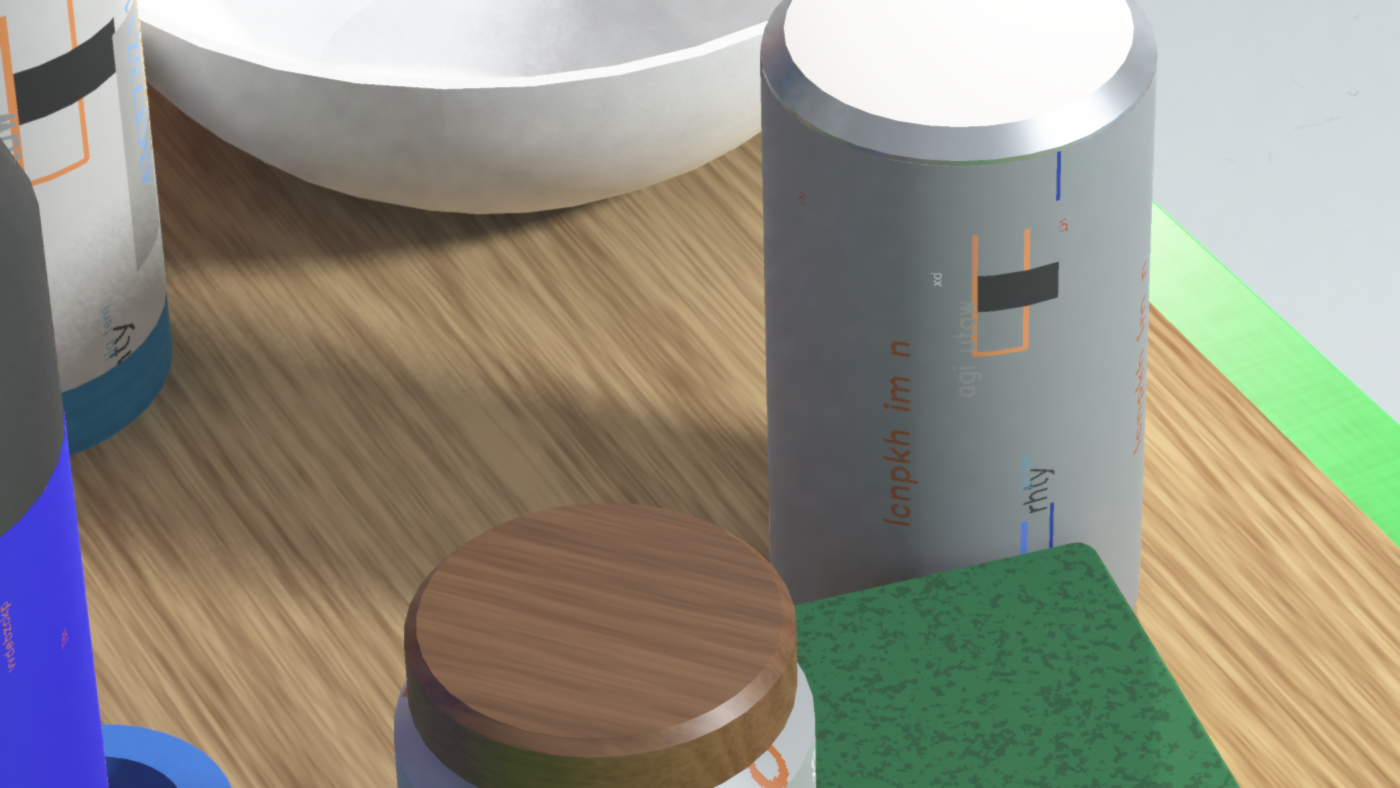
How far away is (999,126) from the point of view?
887mm

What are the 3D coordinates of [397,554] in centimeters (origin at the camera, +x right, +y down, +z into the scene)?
(-5.5, 2.9, 99.6)

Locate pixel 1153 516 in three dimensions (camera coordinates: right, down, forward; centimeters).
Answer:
(8.3, 2.2, 100.0)

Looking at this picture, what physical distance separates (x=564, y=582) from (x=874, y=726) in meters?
0.09

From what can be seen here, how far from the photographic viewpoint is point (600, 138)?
3.348ft

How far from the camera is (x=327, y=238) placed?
1075mm

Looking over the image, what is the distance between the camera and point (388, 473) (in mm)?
1015

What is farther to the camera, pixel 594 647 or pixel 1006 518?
pixel 1006 518

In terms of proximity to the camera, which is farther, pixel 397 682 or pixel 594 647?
pixel 397 682

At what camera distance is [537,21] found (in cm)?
112.7

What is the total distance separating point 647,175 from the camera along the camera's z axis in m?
1.04

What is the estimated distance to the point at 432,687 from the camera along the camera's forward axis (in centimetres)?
81.1

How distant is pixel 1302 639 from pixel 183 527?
0.673 ft

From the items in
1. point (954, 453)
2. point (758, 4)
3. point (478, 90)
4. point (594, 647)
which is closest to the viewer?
point (594, 647)

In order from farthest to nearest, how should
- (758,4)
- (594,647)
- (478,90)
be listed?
(758,4)
(478,90)
(594,647)

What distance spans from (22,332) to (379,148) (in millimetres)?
271

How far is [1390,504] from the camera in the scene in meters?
1.00

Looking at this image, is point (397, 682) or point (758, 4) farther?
point (758, 4)

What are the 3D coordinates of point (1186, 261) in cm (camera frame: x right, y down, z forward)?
(9.5, -2.6, 106.4)

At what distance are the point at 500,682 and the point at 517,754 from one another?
13mm

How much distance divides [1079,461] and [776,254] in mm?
63

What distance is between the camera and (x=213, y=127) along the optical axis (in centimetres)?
104.9

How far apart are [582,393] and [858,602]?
12.3 centimetres
